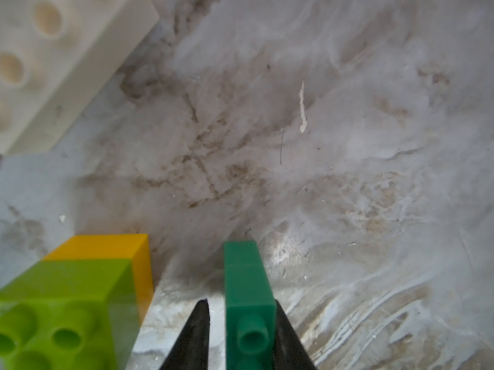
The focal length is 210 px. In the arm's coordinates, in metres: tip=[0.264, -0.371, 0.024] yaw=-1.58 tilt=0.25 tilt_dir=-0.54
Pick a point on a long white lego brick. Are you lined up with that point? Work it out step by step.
Long white lego brick: pixel (33, 54)
Going straight down, the gripper lands at: (236, 292)
Offset right in the picture ≈ -0.058 m
Offset up in the picture ≈ 0.093 m
Picture right, in the arm's axes = (cos(yaw), sin(yaw)) = (cos(-1.58), sin(-1.58)) = (-0.009, -1.000)
Picture up, in the arm's axes = (-sin(yaw), cos(yaw)) = (1.000, -0.009)
Move = offset right · picture right + offset up · picture up = -0.058 · (-0.009, -1.000) + 0.093 · (1.000, -0.009) = (0.094, 0.057) m
Goal = tip + move = (0.264, -0.371) + (0.094, 0.057) = (0.358, -0.314) m
Distance to move = √(0.094² + 0.057²) = 0.110 m
Lined up (within 0.02 m)? 0.110 ≥ 0.02, so no
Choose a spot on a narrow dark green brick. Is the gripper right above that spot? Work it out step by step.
Narrow dark green brick: pixel (249, 296)
Going straight down, the gripper lands at: (236, 292)
Offset right in the picture ≈ 0.000 m
Offset up in the picture ≈ 0.027 m
Picture right, in the arm's axes = (cos(yaw), sin(yaw)) = (cos(-1.58), sin(-1.58)) = (-0.009, -1.000)
Picture up, in the arm's axes = (-sin(yaw), cos(yaw)) = (1.000, -0.009)
Move = offset right · picture right + offset up · picture up = 0.000 · (-0.009, -1.000) + 0.027 · (1.000, -0.009) = (0.027, 0.000) m
Goal = tip + move = (0.264, -0.371) + (0.027, 0.000) = (0.291, -0.371) m
Distance to move = √(0.027² + 0.000²) = 0.027 m
Lined up (within 0.02 m)? 0.027 ≥ 0.02, so no
